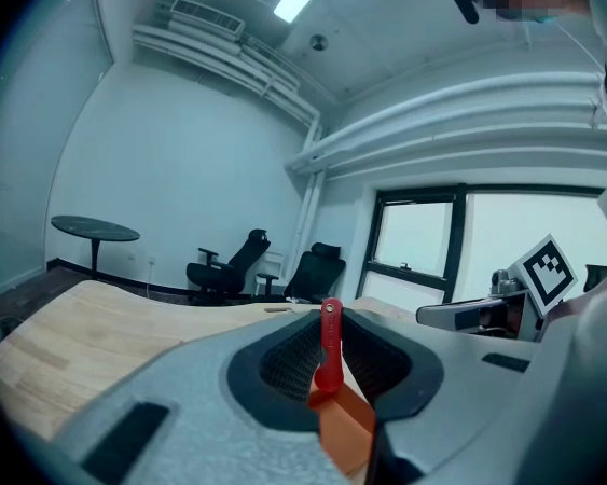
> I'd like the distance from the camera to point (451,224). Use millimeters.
Along the camera's viewing axis, point (451,224) is 1059 millimeters out.
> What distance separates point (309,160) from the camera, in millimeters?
The range from the camera to point (309,160) is 2023 millimeters.
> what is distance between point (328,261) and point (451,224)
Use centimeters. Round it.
In the real scene, point (328,261) and point (451,224) are separated by 123 centimeters, point to point.
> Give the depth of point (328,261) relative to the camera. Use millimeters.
Looking through the camera, point (328,261) is about 1708 millimeters away.
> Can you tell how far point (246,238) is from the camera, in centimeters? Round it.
Seen from the camera, point (246,238) lies at a depth of 209 centimeters.
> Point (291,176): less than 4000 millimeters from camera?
Yes
